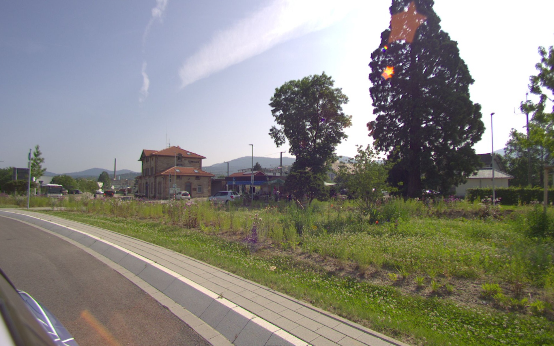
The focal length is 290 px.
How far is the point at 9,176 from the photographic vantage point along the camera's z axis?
208 feet

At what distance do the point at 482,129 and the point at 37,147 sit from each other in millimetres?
53938

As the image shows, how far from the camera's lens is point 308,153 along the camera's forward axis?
35.3 m

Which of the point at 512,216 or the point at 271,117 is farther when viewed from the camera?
the point at 271,117

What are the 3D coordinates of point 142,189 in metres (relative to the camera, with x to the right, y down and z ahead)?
(-30.19, 4.04, 66.92)

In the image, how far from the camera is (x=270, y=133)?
41430 mm

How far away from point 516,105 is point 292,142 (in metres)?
27.5

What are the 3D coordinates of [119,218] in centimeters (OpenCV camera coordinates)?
(-715, 211, 1341)

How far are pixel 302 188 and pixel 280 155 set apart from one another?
52.9 meters

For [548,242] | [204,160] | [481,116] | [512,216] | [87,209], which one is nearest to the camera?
[548,242]

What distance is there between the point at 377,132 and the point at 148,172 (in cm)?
4698

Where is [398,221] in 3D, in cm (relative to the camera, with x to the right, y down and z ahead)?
(337, 129, 773)

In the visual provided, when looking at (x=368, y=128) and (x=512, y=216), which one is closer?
(x=512, y=216)

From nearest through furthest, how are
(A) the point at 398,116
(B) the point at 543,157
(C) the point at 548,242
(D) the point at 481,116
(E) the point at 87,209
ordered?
(C) the point at 548,242 → (E) the point at 87,209 → (D) the point at 481,116 → (A) the point at 398,116 → (B) the point at 543,157

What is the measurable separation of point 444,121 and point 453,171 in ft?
20.0

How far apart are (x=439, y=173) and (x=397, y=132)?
271 inches

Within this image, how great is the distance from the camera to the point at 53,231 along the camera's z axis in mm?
8977

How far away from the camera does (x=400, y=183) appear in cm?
927

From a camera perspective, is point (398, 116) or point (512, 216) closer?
point (512, 216)

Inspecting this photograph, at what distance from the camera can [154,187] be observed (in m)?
57.1

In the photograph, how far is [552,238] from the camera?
22.8ft

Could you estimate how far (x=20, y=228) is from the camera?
9897 mm

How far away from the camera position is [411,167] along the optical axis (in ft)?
119
